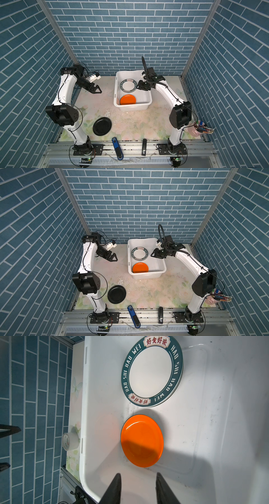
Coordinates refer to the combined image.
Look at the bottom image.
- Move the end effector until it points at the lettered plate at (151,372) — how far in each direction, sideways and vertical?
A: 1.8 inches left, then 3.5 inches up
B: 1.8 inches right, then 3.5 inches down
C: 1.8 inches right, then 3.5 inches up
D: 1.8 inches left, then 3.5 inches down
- C
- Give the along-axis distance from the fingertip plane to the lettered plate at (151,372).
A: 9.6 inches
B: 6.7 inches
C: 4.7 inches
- A
